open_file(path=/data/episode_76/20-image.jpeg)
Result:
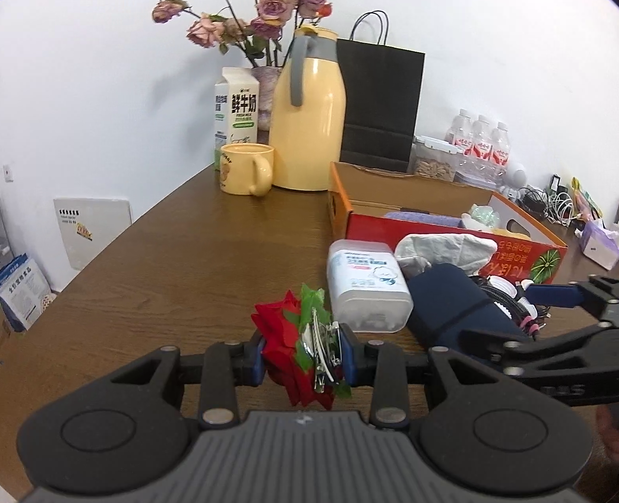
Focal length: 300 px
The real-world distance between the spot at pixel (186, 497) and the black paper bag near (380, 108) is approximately 27 in.
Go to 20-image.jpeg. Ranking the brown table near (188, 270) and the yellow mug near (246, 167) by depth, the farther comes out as the yellow mug.
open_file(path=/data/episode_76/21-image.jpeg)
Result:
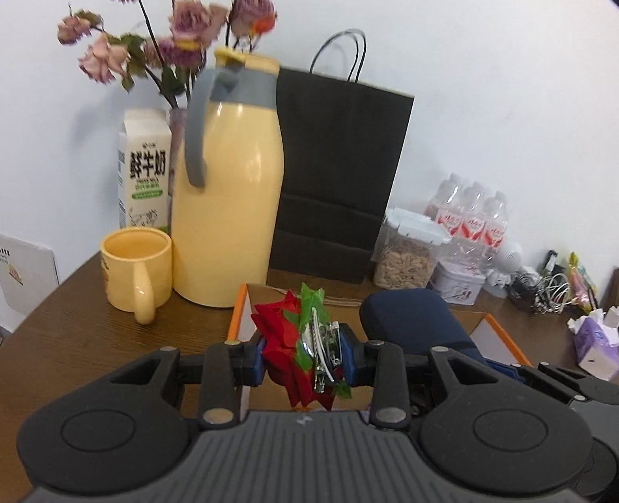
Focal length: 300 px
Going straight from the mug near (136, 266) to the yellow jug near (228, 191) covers 5 in.
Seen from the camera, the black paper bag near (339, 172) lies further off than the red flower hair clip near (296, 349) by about 13 in.
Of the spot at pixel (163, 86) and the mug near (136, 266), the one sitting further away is the spot at pixel (163, 86).
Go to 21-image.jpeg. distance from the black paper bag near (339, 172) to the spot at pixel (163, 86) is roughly 12 in
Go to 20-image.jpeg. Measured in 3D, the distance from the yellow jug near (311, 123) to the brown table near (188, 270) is 13 in.
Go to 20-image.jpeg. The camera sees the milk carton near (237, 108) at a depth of 21 in.
